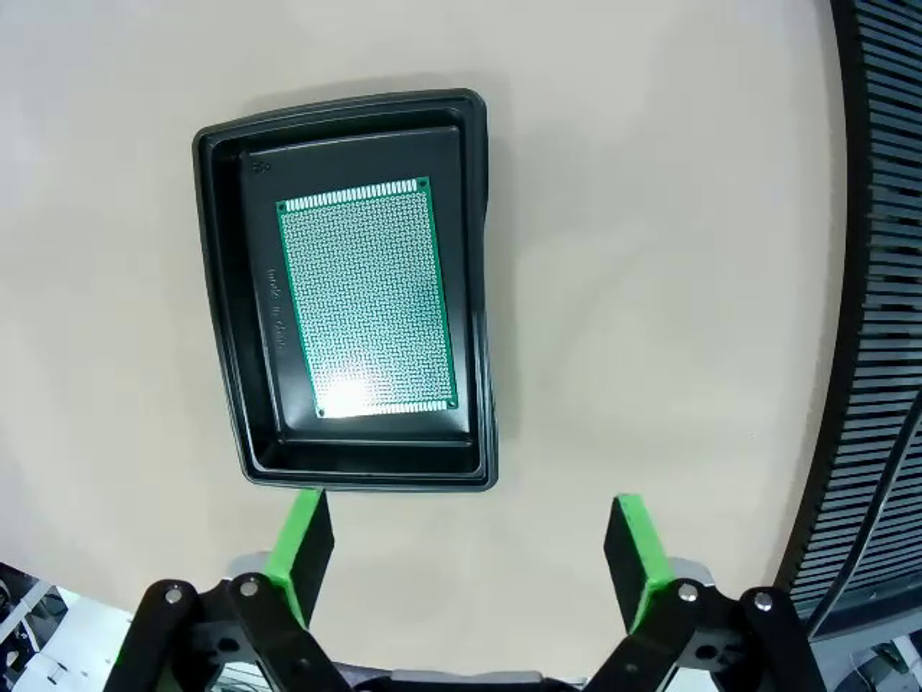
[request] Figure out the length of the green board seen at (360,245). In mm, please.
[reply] 119 mm
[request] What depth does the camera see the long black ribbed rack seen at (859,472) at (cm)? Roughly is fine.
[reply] 24 cm
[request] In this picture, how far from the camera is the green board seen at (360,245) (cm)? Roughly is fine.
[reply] 25 cm
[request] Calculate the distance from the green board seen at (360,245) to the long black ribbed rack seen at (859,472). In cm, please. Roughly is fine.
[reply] 32 cm
